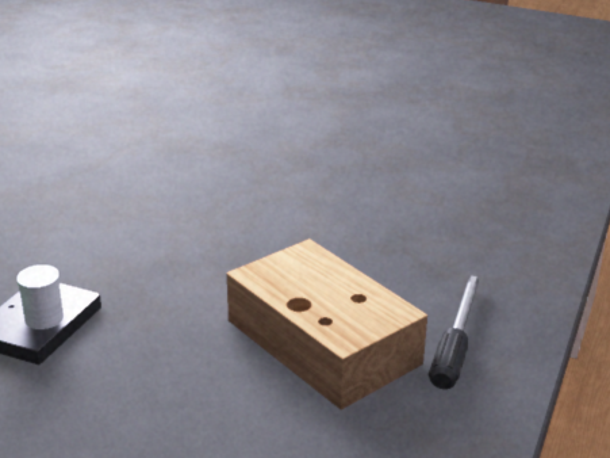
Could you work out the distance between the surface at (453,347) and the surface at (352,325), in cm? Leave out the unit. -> 7.6
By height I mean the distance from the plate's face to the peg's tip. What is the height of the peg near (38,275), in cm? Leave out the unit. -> 3.6
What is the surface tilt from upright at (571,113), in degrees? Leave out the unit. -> 90
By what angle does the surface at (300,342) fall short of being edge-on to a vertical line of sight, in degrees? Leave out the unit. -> 0
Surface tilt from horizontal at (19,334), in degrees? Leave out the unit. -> 0
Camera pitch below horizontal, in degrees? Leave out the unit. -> 30
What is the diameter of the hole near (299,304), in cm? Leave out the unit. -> 1.8
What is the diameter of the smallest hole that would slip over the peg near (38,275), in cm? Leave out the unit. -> 2.7
